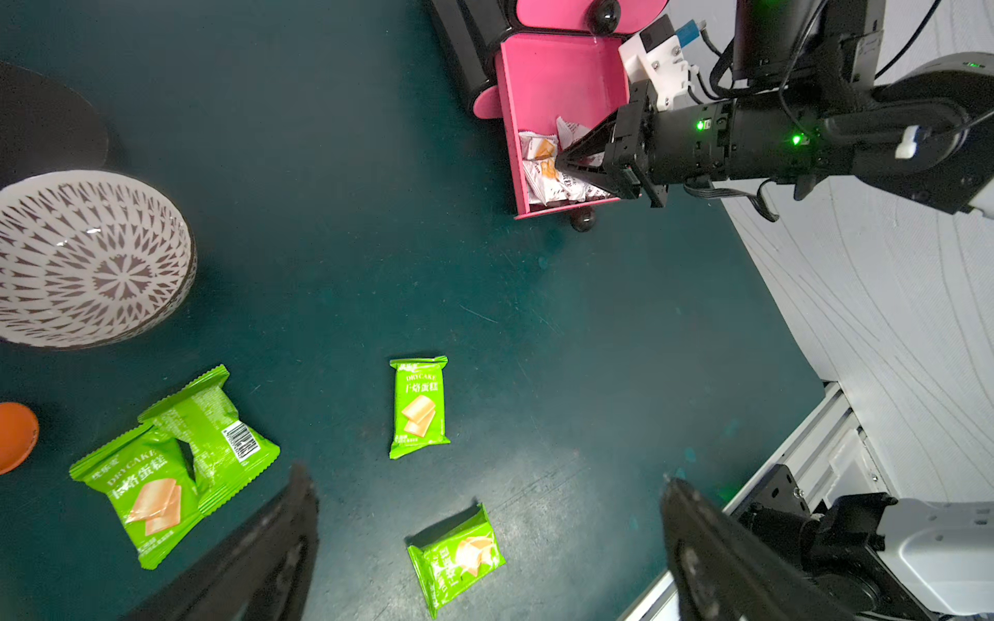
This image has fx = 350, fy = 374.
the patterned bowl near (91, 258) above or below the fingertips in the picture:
Above
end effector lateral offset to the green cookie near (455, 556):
2.9 centimeters left
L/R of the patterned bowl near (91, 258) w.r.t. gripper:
Left
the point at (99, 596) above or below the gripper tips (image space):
Below
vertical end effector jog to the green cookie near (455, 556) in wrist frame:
21.4 centimeters down
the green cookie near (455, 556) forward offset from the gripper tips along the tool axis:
10.2 centimeters
